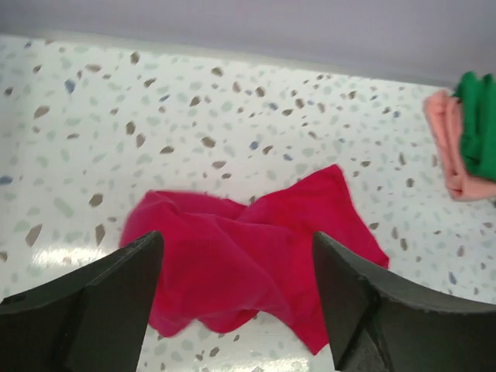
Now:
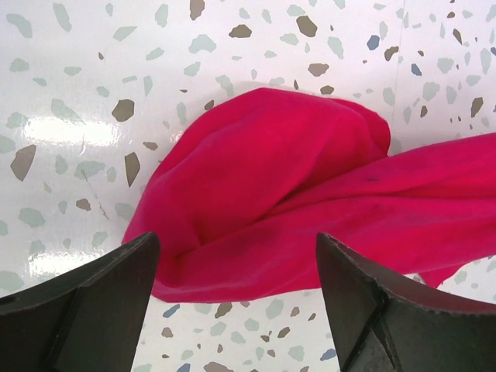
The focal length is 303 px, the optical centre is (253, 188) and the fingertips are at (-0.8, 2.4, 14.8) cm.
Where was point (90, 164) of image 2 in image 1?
[73, 233]
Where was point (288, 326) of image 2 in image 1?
[217, 346]
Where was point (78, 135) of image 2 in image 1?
[68, 216]
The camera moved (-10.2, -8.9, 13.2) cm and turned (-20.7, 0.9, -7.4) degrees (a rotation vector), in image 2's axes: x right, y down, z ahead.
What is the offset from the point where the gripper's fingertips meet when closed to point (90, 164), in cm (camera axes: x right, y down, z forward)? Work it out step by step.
Match in image 1: (73, 233)
Lens distortion: small
Corrected for the turn = (73, 233) rotated by (20.7, -0.9, 7.4) degrees = (64, 97)
Parallax in y = 97 − 164 = -67 px
Pixels from centre = 97 − 188 = -91 px
Depth = (focal length × move down − pixels from centre × move ahead) ÷ parallax = (303 × (-8.9) − (-91) × 13.2) ÷ (-67) = (-2696.7 − (-1201.2)) ÷ (-67) = -1495.5 ÷ (-67) = 22.3 cm
Right of the camera ≈ -12.1 cm
Down from the camera ≈ -1.8 cm
From the fingertips = (right, down, depth) − fingertips = (-12.1, -1.8, 22.3) − (-0.8, 2.4, 14.8) = (-11.3, -4.2, 7.5) cm
Between the fingers? no
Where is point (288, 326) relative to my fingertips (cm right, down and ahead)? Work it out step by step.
Match in image 1: (217, 346)
Lens distortion: small
Corrected for the turn = (217, 346) rotated by (20.7, -0.9, 7.4) degrees = (205, 219)
Parallax in y = 219 − 326 = -107 px
Pixels from centre = 219 − 188 = 31 px
Depth = (focal length × move down − pixels from centre × move ahead) ÷ parallax = (303 × (-8.9) − 31 × 13.2) ÷ (-107) = (-2696.7 − 409.2) ÷ (-107) = -3105.9 ÷ (-107) = 29.0 cm
Right of the camera ≈ 3.5 cm
Down from the camera ≈ 13.4 cm
From the fingertips = (right, down, depth) − fingertips = (3.5, 13.4, 29.0) − (-0.8, 2.4, 14.8) = (4.3, 11.0, 14.2) cm
Between the fingers? no
